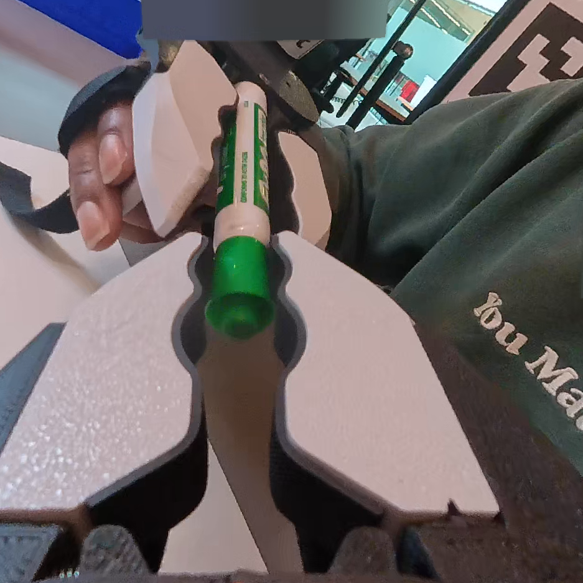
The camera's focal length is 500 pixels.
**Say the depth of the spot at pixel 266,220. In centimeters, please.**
14.4

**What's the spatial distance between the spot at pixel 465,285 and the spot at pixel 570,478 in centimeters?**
28.0

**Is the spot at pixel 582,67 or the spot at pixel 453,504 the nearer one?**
spot at pixel 453,504

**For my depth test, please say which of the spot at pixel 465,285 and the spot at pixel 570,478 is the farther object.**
spot at pixel 465,285

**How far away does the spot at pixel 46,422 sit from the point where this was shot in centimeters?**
7.2

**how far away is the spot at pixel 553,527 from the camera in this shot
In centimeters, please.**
6.7

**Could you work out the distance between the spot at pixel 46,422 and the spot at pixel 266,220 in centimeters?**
8.8

